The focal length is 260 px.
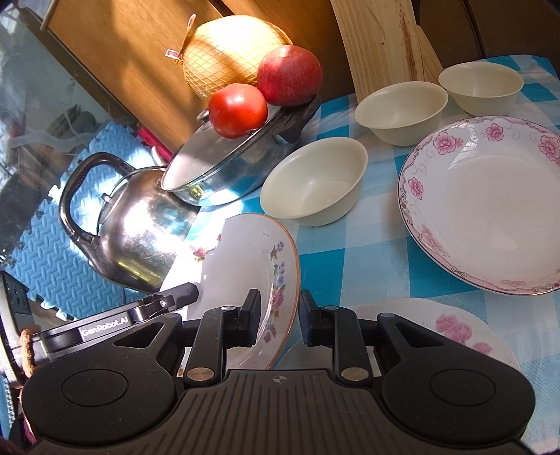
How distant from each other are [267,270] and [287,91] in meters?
0.221

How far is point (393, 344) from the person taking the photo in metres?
0.067

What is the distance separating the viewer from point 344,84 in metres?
0.406

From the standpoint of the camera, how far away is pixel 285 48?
0.870 ft

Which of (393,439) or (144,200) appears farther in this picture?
(144,200)

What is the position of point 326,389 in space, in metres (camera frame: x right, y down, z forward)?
(0.011, 0.035, 0.051)

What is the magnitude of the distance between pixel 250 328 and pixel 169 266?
398mm

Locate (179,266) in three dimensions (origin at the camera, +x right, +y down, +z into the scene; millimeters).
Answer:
(-149, 45, 372)

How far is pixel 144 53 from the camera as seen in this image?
0.408m

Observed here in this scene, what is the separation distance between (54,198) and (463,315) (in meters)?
0.781

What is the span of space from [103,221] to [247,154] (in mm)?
320

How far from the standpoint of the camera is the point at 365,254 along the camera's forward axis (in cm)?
21.5

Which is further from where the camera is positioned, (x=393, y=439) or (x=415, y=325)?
(x=415, y=325)

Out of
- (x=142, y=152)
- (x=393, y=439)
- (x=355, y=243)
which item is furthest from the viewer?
(x=142, y=152)

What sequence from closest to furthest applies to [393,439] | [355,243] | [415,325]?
1. [393,439]
2. [415,325]
3. [355,243]

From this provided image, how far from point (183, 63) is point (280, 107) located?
0.529ft

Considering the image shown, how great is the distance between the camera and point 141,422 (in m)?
0.037

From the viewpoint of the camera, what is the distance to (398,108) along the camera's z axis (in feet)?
0.923

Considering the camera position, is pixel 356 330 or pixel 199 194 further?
pixel 199 194

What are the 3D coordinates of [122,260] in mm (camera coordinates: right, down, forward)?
(-283, 45, 414)

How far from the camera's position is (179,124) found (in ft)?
1.879

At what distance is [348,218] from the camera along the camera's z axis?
25.1 centimetres

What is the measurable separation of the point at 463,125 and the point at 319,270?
202 millimetres
